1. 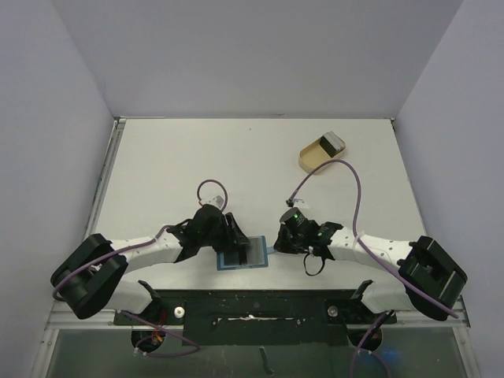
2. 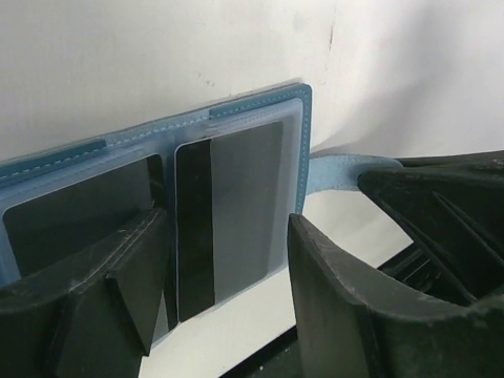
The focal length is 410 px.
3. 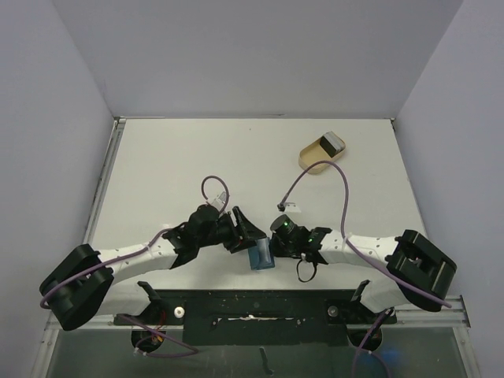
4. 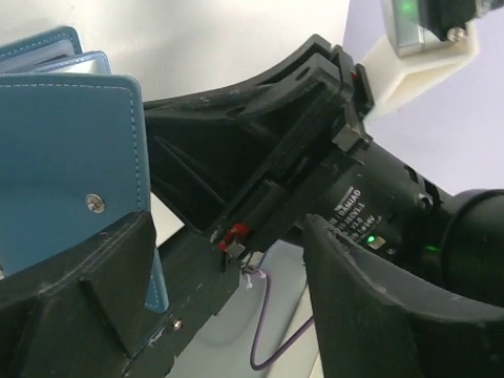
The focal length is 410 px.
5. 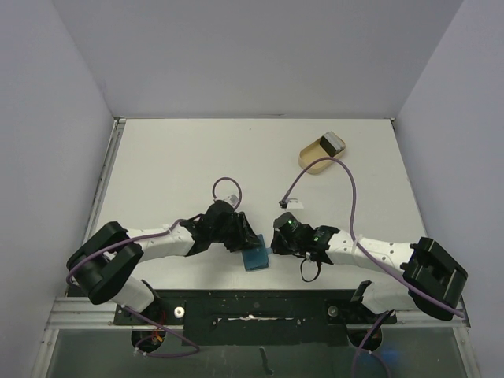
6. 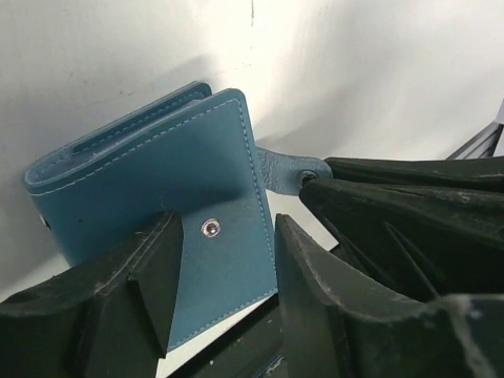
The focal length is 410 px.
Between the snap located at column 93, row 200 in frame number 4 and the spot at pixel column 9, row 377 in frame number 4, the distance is 90mm.
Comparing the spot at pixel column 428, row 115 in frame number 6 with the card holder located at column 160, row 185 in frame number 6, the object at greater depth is the spot at pixel column 428, row 115 in frame number 6.
